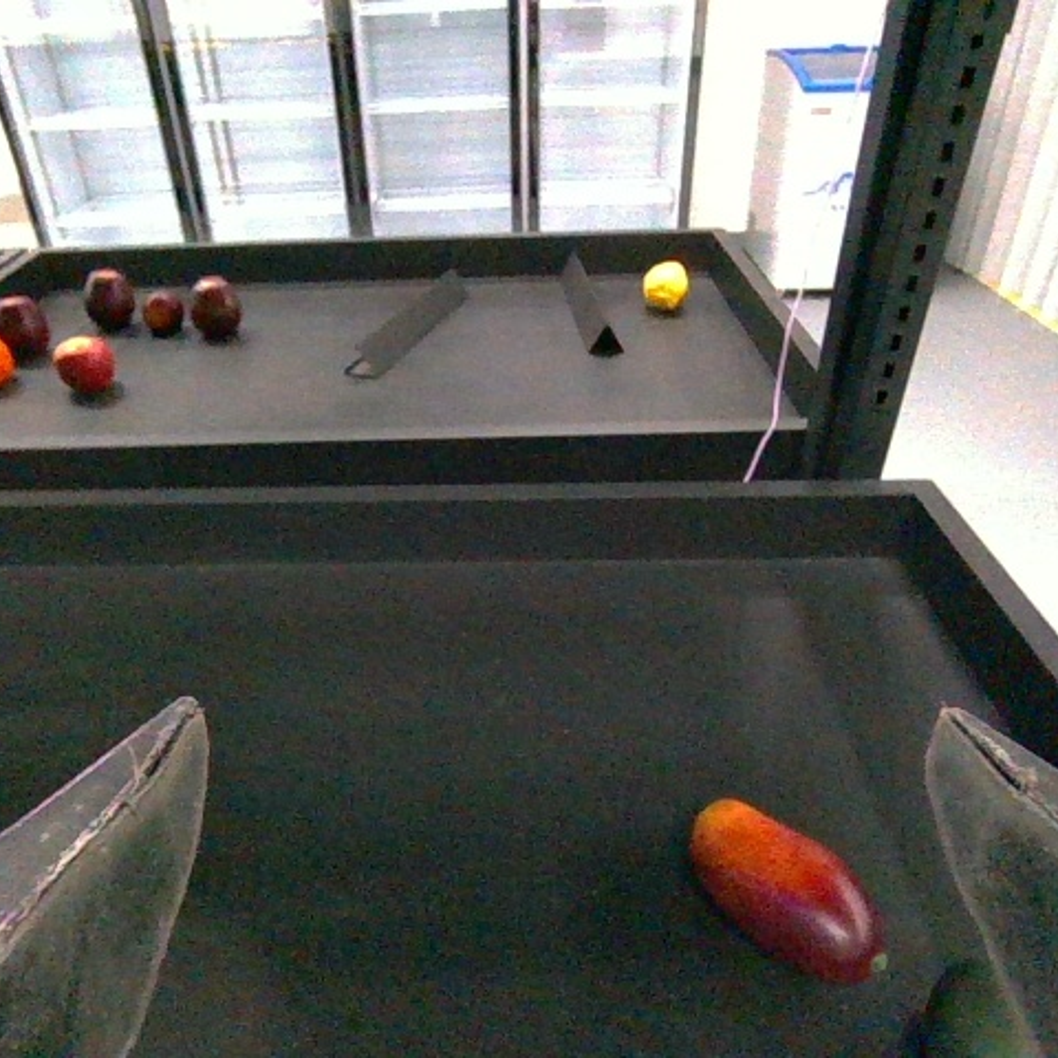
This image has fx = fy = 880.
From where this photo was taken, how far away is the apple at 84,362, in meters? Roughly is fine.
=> That's 1.10 meters.
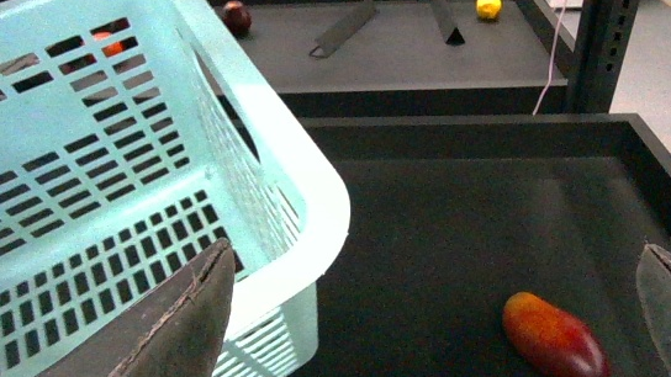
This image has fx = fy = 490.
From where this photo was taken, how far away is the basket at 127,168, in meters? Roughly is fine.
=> That's 0.41 meters.
